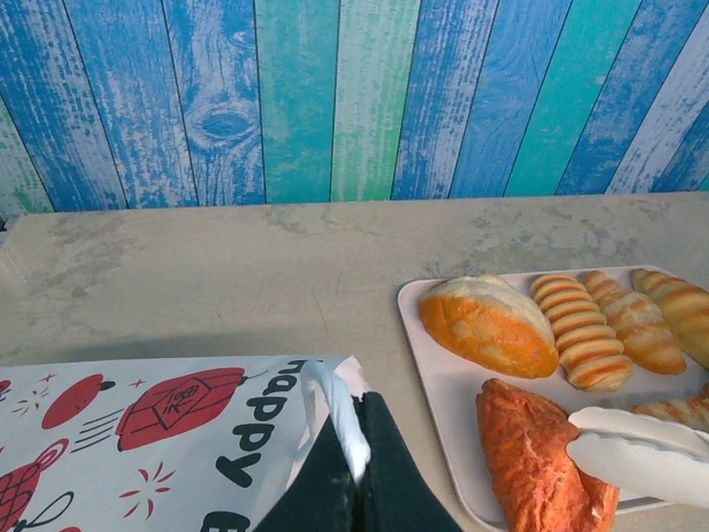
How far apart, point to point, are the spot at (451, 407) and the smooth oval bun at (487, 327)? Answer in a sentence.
The spot at (451, 407) and the smooth oval bun at (487, 327) sit about 84 millimeters from each other.
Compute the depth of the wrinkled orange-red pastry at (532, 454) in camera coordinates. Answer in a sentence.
From the lens, the wrinkled orange-red pastry at (532, 454) is about 311 millimeters away.
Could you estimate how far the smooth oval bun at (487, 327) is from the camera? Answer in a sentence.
Looking through the camera, the smooth oval bun at (487, 327) is about 421 millimeters away.
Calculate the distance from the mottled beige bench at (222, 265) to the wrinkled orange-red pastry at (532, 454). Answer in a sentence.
The actual distance between the mottled beige bench at (222, 265) and the wrinkled orange-red pastry at (532, 454) is close to 385 millimeters.
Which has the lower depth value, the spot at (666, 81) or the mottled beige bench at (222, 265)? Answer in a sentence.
Looking at the spot at (666, 81) and the mottled beige bench at (222, 265), the camera sits closer to the mottled beige bench at (222, 265).
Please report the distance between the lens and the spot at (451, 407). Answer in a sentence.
From where the picture was taken, the spot at (451, 407) is about 408 millimeters away.
